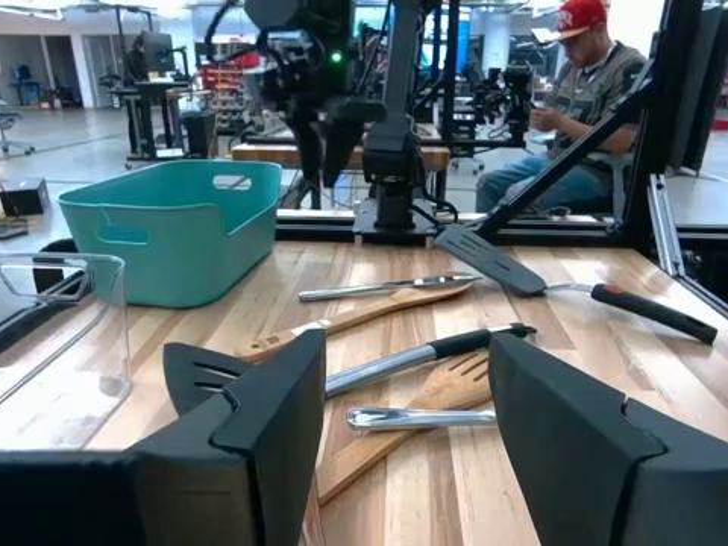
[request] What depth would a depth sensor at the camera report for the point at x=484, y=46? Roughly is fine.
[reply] roughly 3.7m
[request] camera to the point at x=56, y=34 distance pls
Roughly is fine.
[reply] roughly 4.6m
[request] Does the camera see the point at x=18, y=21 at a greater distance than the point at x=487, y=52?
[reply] yes
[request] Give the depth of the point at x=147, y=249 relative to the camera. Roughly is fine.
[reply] roughly 0.5m
